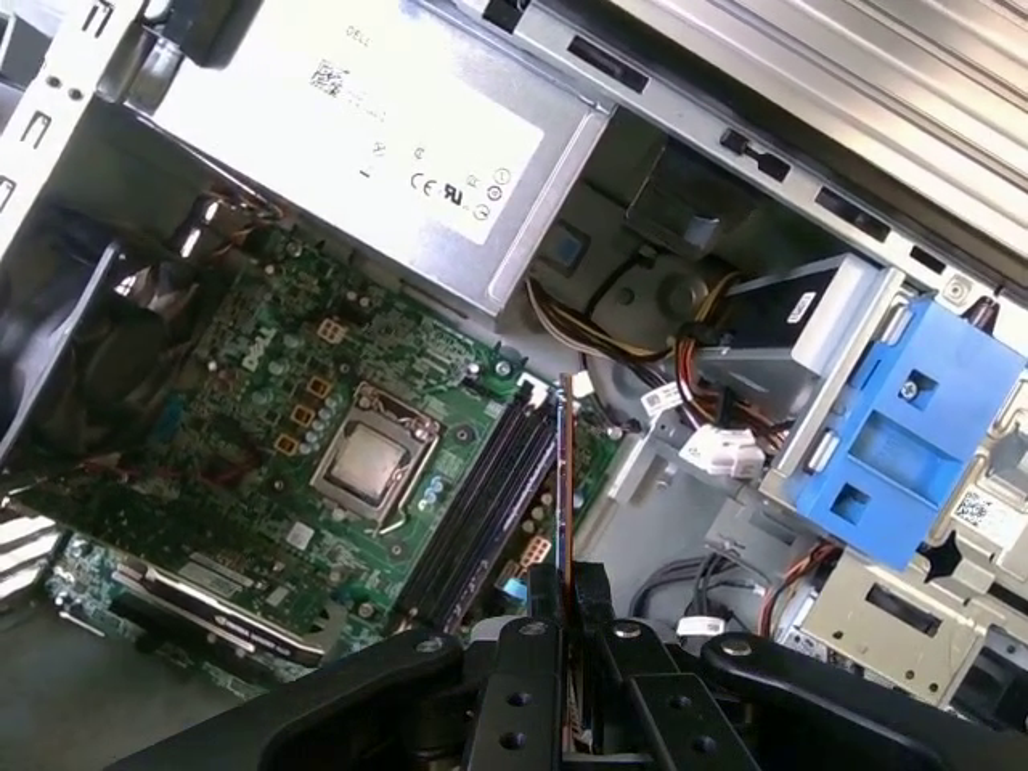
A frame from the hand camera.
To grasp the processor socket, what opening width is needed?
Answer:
about 49 millimeters
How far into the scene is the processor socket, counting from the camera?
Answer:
about 350 millimeters
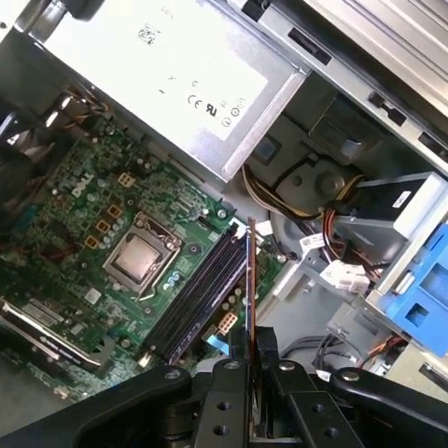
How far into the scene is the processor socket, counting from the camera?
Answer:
about 350 millimeters
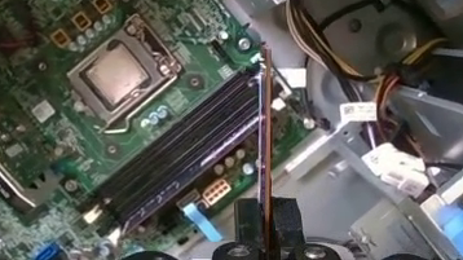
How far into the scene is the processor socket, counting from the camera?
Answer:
about 351 millimeters
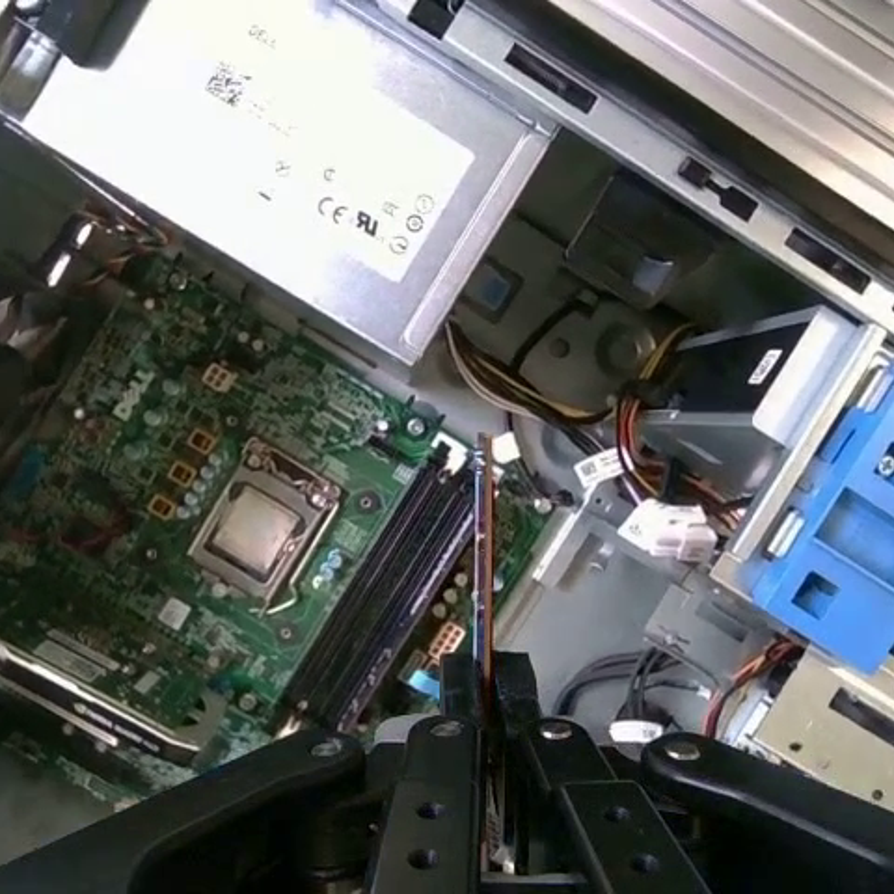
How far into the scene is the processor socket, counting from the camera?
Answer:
about 350 millimeters
